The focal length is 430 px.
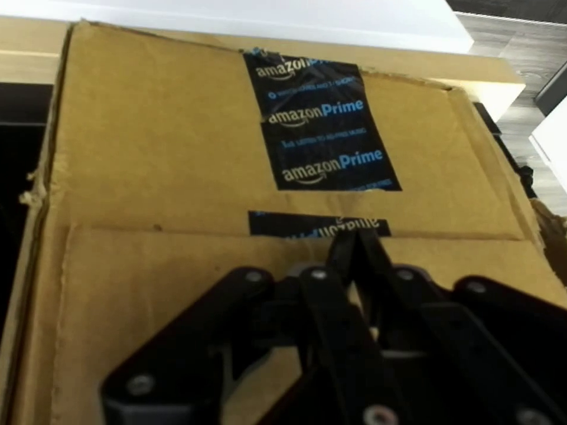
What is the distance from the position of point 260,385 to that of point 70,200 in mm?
98

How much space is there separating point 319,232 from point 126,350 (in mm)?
87

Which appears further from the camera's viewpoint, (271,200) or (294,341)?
(271,200)

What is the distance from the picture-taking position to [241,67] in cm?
22.6

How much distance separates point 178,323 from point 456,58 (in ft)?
1.14

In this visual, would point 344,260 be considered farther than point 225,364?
Yes

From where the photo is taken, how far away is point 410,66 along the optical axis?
0.34 m

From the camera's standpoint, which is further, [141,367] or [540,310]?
[540,310]

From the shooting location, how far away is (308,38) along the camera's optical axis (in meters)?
0.35

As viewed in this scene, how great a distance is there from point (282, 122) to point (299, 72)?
0.136 ft

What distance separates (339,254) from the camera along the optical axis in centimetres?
14.7

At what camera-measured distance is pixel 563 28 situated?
1.52 m

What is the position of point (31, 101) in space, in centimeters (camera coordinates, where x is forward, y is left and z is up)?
(26.0, 15.3, 6.7)

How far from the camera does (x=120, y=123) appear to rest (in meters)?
0.18

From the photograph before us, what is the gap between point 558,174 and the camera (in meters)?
1.78

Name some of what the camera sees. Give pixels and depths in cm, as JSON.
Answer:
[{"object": "box", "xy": [158, 136], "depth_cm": 18.6}]

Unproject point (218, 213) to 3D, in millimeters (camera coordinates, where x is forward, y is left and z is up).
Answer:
(173, 26, -1)

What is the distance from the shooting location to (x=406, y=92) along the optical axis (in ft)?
0.83
